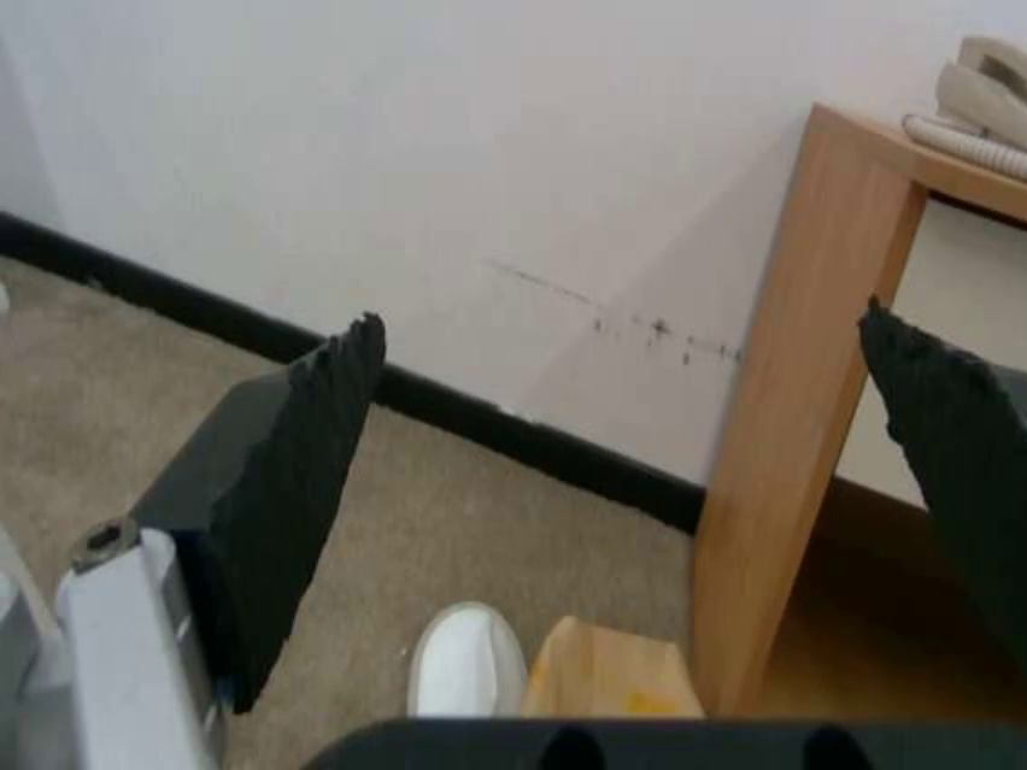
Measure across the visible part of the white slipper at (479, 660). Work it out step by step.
Actual size ≈ 10.5 cm
Edges: (412, 659), (524, 661)
Size in pixels = √((524 − 412)² + (661 − 659)²) = 112 px
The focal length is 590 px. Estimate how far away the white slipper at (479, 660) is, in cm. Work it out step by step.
Depth = focal length × actual size / size in pixels = 590 × 10.5 / 112 = 55.3 cm
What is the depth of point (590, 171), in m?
0.705
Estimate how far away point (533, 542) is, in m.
0.730
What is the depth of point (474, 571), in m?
0.669
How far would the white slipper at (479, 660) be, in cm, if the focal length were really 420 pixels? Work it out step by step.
Depth = focal length × actual size / size in pixels = 420 × 10.5 / 112 = 39.4 cm
